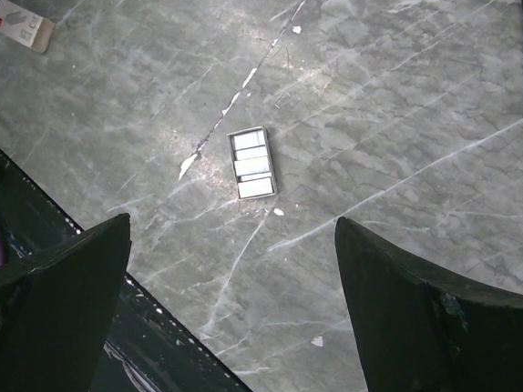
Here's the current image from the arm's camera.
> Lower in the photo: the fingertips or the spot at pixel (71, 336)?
The spot at pixel (71, 336).
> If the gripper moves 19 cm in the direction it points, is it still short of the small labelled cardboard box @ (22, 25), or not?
Yes.
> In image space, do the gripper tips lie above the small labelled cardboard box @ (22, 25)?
No.
